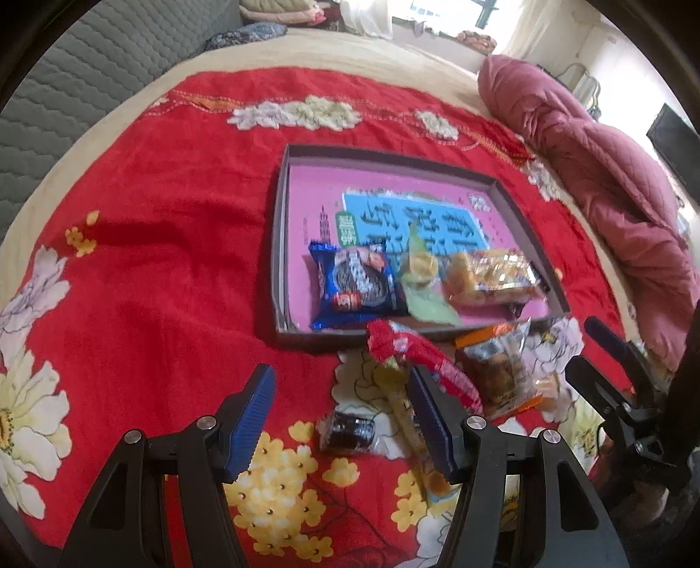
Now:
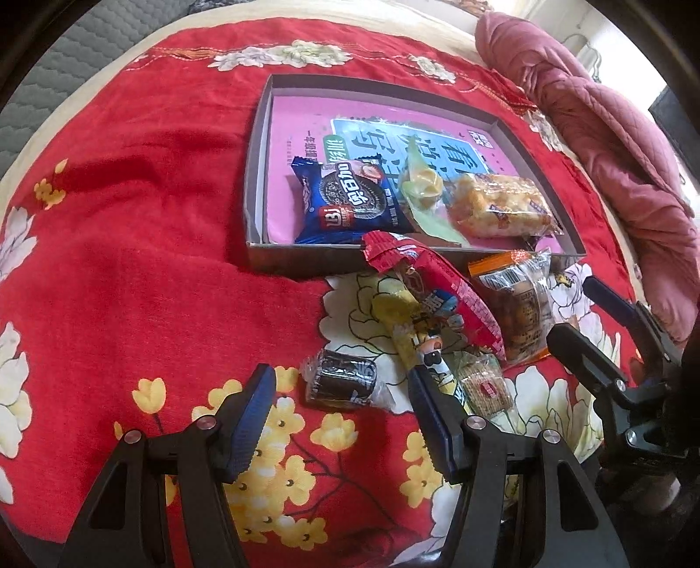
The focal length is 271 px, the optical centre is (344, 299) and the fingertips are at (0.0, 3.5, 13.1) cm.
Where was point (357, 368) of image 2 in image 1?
[360, 425]
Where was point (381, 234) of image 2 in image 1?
[382, 325]
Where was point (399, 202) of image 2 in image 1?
[399, 287]
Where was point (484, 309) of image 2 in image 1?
[464, 380]
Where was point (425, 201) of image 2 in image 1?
[422, 283]
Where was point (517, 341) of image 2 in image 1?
[495, 400]
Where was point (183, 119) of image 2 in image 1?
[208, 186]
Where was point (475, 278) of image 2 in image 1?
[460, 350]
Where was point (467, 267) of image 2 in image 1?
[454, 341]
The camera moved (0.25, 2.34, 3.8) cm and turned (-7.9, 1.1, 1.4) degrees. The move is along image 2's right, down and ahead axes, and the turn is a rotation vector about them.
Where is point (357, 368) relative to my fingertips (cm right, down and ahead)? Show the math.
Same point in image 1: (360, 425)
Lens distortion: too large to triangulate
Estimated depth ≈ 12.4 cm
Right of the camera = (x − centre x) × depth ÷ focal length = (357 − 344) × 12.4 ÷ 271 = 0.6 cm
Down from the camera = (y − centre y) × depth ÷ focal length = (368 − 299) × 12.4 ÷ 271 = 3.2 cm
Offset = (right, down, depth) − fingertips = (0.6, 3.2, 12.4) − (0.0, 3.5, 13.1) = (0.6, -0.3, -0.7) cm
Would the fingertips close on that exact spot? yes
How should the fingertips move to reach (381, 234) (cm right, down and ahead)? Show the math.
Same point in image 1: (382, 325)
Lens distortion: small
With the camera's turn undone = (382, 325) rotated by (7.9, -1.1, -1.4) degrees = (377, 287)
Disparity in y = 287 − 234 = 53 px
Pixels from centre = 287 − 299 = -12 px
Depth = (focal length × move down − pixels from centre × move ahead) ÷ disparity = (271 × 2.34 − (-12) × 3.8) ÷ 53 = (634.14 − (-45.6)) ÷ 53 = 679.74 ÷ 53 = 12.8 cm
Right of the camera = (x − centre x) × depth ÷ focal length = (381 − 344) × 12.8 ÷ 271 = 1.7 cm
Down from the camera = (y − centre y) × depth ÷ focal length = (234 − 299) × 12.8 ÷ 271 = -3.1 cm
Offset = (right, down, depth) − fingertips = (1.7, -3.1, 12.8) − (0.0, 3.5, 13.1) = (1.7, -6.6, -0.3) cm
Would the fingertips close on that exact spot? no
